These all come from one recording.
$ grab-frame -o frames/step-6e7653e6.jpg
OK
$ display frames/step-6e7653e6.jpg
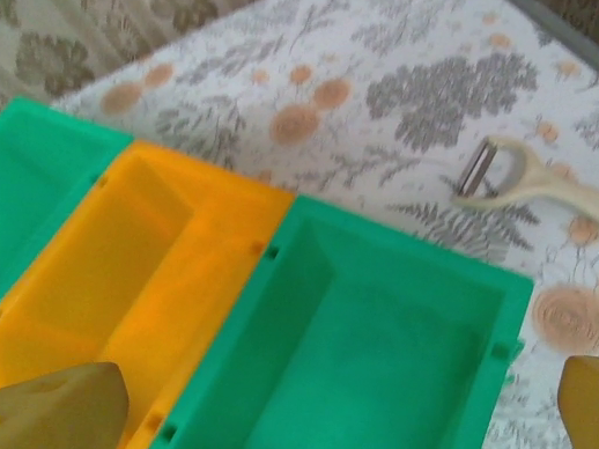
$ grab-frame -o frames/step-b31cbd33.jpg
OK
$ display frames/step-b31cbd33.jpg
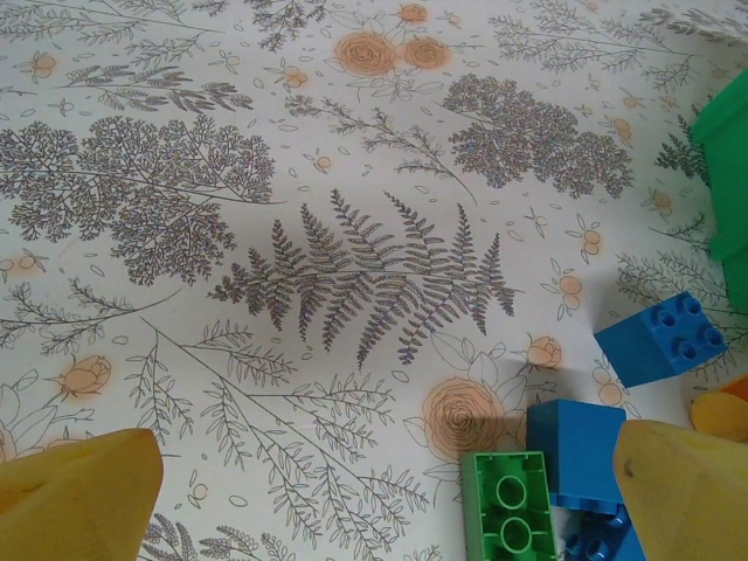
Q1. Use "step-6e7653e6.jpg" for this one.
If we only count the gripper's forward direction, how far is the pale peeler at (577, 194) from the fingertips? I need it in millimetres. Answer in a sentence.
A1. Ignoring sideways offset, the pale peeler at (577, 194) is ahead of the fingertips along the approach axis by 175 mm.

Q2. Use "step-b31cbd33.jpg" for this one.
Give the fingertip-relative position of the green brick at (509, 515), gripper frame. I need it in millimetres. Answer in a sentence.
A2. The end effector reaches the green brick at (509, 515) with its fingertips after moving 53 mm right, 98 mm down and 58 mm forward.

